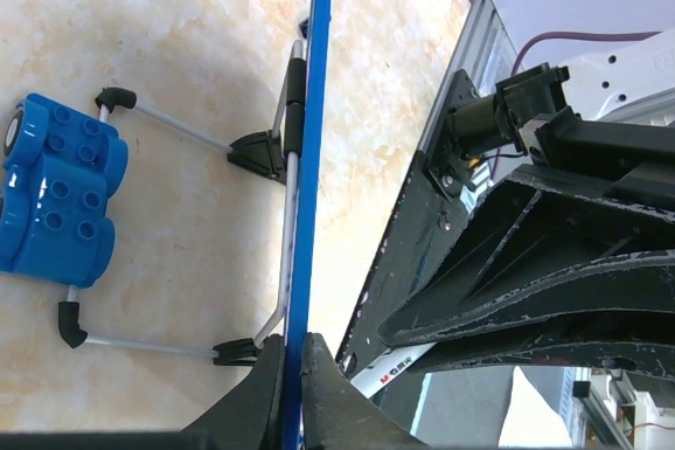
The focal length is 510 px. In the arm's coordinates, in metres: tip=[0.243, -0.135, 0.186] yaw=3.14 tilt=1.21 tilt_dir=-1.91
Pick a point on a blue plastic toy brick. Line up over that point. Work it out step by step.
Blue plastic toy brick: at (48, 227)
Going straight down, the gripper lands at: (81, 365)
Offset right in the picture ≈ -0.037 m
Offset up in the picture ≈ 0.061 m
Picture right, in the arm's axes = (cos(yaw), sin(yaw)) = (cos(3.14), sin(3.14)) = (-1.000, 0.002)
Picture up, in the arm's axes = (-sin(yaw), cos(yaw)) = (-0.002, -1.000)
Move = offset right × picture right + offset up × picture up = -0.037 × (-1.000, 0.002) + 0.061 × (-0.002, -1.000) = (0.037, -0.061) m
Goal = tip + move = (0.243, -0.135) + (0.037, -0.061) = (0.280, -0.196) m
Length of the move = √(0.037² + (-0.061)²) = 0.071 m
Already lined up (within 0.02 m)? 0.071 ≥ 0.02, so no
